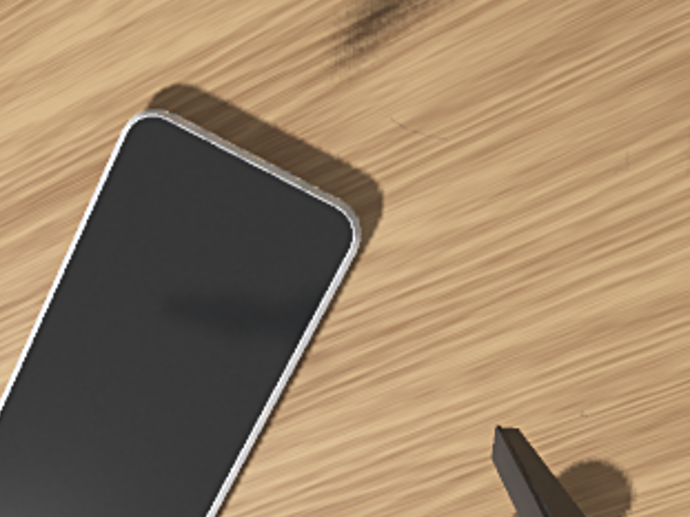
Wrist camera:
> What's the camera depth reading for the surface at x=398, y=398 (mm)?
225
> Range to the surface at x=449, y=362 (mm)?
223
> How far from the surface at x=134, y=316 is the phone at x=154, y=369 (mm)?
17
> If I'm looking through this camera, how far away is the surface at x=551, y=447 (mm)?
225
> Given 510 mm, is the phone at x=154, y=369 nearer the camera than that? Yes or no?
yes
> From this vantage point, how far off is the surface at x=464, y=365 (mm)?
223
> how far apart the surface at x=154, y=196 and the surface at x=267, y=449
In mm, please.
83
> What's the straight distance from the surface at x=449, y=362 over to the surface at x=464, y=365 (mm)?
4
